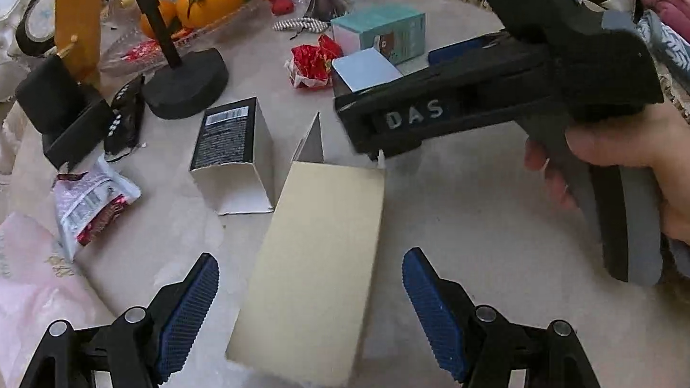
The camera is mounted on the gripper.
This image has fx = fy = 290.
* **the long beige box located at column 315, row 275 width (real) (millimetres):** 46
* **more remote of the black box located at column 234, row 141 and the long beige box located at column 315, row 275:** black box
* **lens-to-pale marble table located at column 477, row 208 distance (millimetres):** 160
